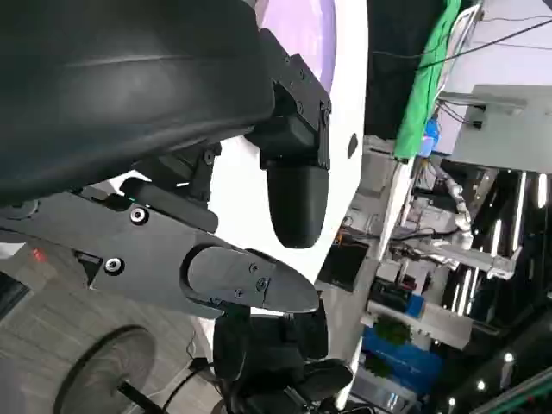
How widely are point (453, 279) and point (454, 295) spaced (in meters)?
0.24

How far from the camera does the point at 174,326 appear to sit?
1.39 m

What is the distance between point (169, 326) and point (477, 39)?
2131mm

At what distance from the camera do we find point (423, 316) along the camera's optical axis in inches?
188.02

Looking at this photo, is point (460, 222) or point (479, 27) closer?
point (479, 27)

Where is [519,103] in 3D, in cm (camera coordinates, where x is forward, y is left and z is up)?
(134.2, -95.5, 41.9)

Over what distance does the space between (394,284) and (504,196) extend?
1.89 meters

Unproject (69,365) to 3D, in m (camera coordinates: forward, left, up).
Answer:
(0.962, 0.605, -0.452)

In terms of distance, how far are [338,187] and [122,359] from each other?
951mm

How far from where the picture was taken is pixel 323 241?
0.75m

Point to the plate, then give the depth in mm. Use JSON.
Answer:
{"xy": [304, 34], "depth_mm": 377}

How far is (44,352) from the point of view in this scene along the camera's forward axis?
88.0 centimetres

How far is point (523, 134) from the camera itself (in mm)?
1298

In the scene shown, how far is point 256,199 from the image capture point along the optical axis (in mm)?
398

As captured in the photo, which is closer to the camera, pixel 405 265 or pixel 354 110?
pixel 354 110

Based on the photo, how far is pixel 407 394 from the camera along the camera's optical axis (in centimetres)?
448.4

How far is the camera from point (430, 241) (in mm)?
2429

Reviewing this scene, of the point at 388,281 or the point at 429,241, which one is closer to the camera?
the point at 429,241
